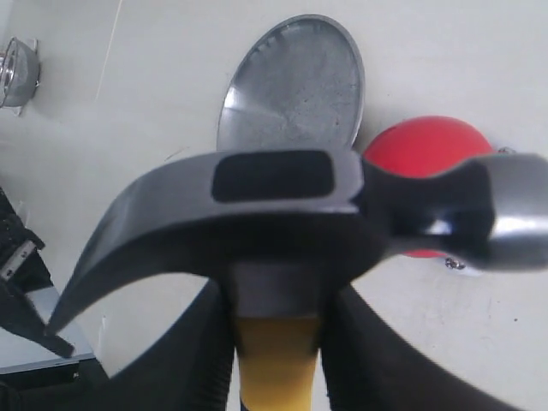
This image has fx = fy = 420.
1. Checking: how far is the spot at pixel [389, 295] from my camera right now (cm)? Digits only.
31.9
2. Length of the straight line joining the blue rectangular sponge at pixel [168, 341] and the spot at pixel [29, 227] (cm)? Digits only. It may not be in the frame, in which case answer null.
null
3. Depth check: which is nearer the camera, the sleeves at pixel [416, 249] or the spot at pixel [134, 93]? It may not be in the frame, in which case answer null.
null
4. Depth estimate for the spot at pixel [58, 274], please. Answer in cm. Digits only.
84.4
